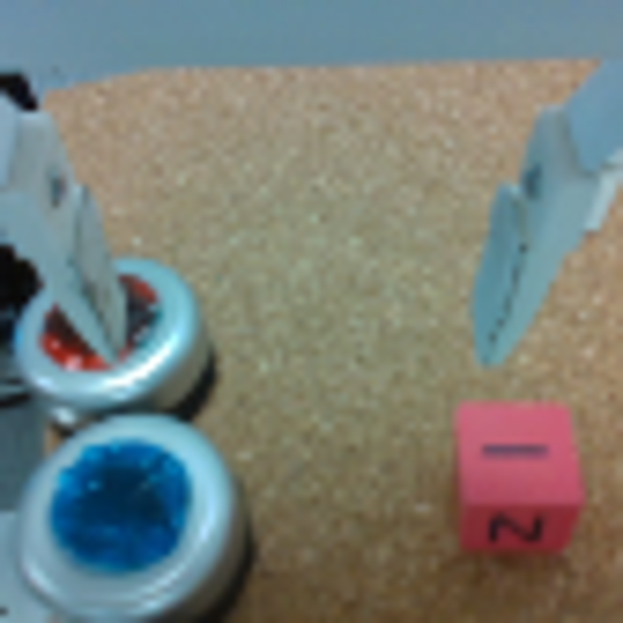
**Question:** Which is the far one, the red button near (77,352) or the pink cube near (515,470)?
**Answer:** The red button

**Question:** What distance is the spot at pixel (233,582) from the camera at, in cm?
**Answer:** 25.0 centimetres

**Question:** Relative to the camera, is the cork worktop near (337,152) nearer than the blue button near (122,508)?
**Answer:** Nope

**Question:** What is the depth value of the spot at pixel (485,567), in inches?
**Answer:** 9.9 inches

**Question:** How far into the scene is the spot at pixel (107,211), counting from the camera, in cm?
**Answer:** 37.5 centimetres

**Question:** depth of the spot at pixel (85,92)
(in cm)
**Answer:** 43.6 centimetres

